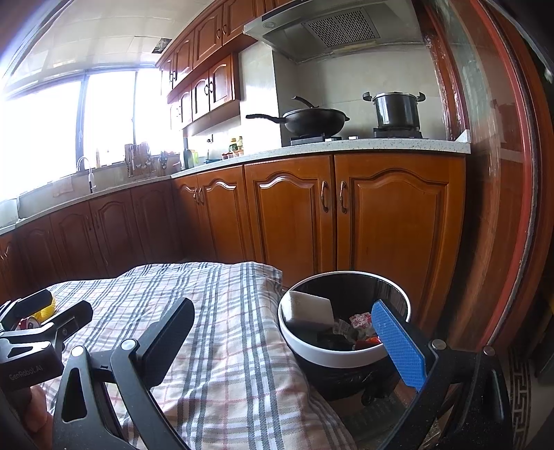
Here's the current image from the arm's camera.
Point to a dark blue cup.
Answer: Not found
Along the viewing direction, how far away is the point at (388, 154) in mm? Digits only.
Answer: 562
